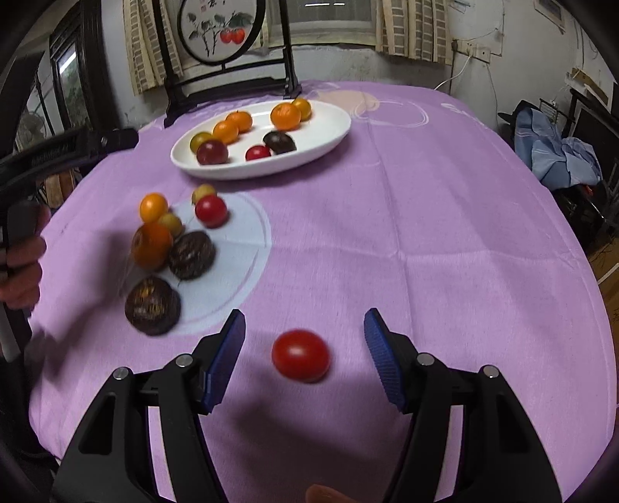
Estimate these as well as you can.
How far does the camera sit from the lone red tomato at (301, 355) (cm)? 10.9 cm
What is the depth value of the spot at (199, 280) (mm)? 175 mm
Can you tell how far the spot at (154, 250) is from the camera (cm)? 16.8 cm
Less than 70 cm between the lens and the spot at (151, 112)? no
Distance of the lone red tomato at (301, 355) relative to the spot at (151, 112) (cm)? 167.3 cm
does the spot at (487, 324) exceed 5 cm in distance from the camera yes
